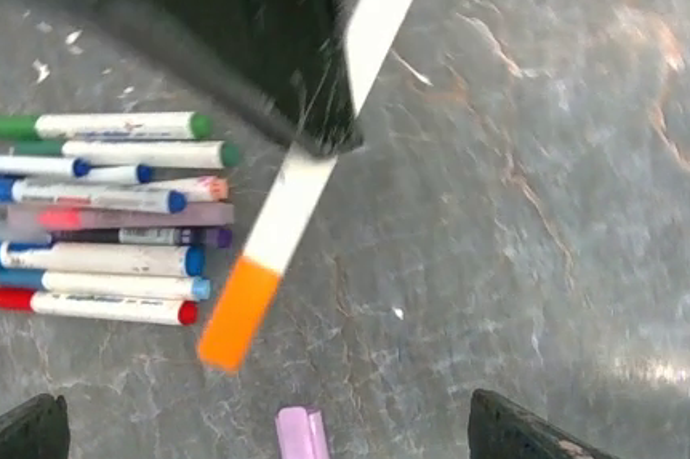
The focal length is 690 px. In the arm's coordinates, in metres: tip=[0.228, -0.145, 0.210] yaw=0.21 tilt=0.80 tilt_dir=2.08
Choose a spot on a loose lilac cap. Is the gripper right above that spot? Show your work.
Loose lilac cap: at (304, 448)
Where the gripper would land: (389, 308)
Error right in the image ≈ -0.038 m
Error up in the image ≈ -0.069 m
Image right, in the arm's axes = (cos(yaw), sin(yaw)) = (cos(0.21), sin(0.21)) = (0.978, 0.208)
Image up, in the arm's axes = (-sin(yaw), cos(yaw)) = (-0.208, 0.978)
Move = error right × image right + error up × image up = -0.038 × (0.978, 0.208) + (-0.069) × (-0.208, 0.978) = (-0.023, -0.075) m
New position = tip + move = (0.228, -0.145) + (-0.023, -0.075) = (0.205, -0.220) m
Length of the move = √((-0.023)² + (-0.075)²) = 0.078 m
Lined up (within 0.02 m)? 0.078 ≥ 0.02, so no
